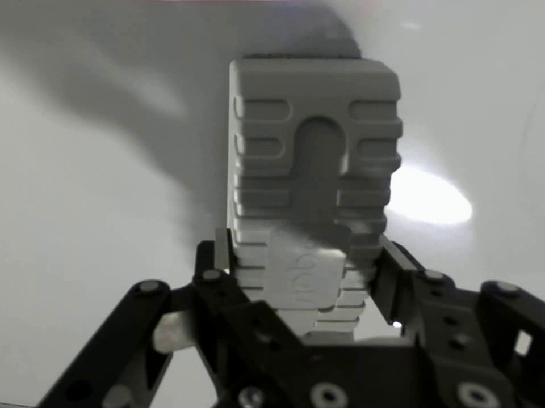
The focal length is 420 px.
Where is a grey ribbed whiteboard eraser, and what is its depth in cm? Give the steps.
Location: (314, 128)
Edges: (228, 196), (389, 199)
Size in the image = √((389 − 228)² + (199 − 196)²) = 161 px
True size ≈ 5.4 cm
Depth = focal length × true size ÷ size in the image = 420 × 5.4 ÷ 161 = 14.1 cm
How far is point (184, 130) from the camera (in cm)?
17.3
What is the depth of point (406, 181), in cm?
18.8
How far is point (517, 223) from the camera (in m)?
0.200
